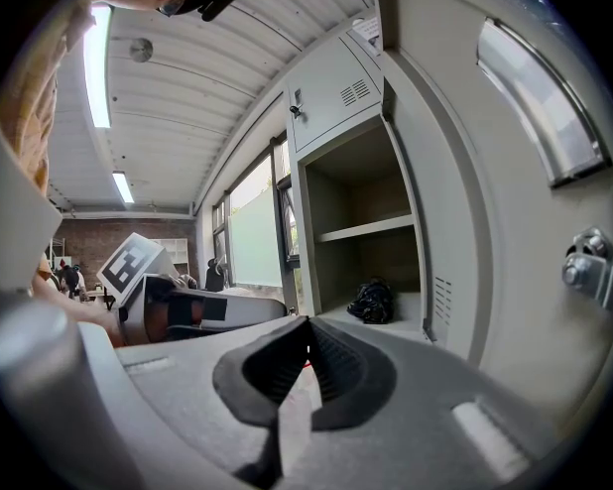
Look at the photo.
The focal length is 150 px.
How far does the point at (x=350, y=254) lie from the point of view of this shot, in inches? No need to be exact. The depth is 24 in.
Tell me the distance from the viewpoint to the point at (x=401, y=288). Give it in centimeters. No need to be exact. 50 cm.
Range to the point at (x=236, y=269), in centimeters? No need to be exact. The depth is 266 cm.
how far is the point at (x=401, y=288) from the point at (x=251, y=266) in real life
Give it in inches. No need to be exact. Estimated: 84 in.
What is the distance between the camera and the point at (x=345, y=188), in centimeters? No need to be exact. Roughly 64 cm.
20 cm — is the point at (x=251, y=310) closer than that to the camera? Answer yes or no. Yes
